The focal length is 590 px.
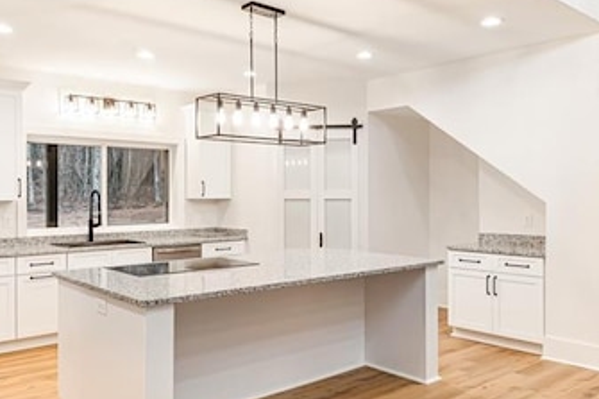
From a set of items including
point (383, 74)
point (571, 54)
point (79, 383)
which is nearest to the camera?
point (79, 383)

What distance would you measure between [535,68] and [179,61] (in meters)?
3.03

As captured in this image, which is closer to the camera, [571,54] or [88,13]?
[88,13]

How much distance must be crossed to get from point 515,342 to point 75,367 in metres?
3.66

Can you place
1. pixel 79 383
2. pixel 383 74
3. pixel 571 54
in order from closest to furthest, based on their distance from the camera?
pixel 79 383 → pixel 571 54 → pixel 383 74

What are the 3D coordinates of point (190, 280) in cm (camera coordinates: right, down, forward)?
(-62, 45, 327)

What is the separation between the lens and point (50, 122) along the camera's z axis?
5648 millimetres

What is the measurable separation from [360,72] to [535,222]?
2146 mm

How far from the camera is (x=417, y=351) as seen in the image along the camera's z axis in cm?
432

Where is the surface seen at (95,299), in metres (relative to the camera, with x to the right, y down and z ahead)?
(-1.11, 0.54, 3.14)

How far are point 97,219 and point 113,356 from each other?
11.2ft

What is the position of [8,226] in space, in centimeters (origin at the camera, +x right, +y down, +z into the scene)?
(-276, 25, 537)

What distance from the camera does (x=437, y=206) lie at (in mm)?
6917

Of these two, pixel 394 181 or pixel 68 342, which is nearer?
pixel 68 342

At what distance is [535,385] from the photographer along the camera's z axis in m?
4.31

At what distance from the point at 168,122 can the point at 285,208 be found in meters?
1.66

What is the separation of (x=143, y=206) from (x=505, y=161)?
3862mm

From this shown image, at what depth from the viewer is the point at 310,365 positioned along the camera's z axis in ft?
13.9

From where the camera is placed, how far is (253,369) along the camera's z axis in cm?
389

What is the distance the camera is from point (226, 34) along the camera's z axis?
434 cm

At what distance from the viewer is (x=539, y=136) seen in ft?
16.2

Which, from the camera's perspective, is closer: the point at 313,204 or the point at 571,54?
the point at 571,54

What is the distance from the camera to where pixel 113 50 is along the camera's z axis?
15.6 ft
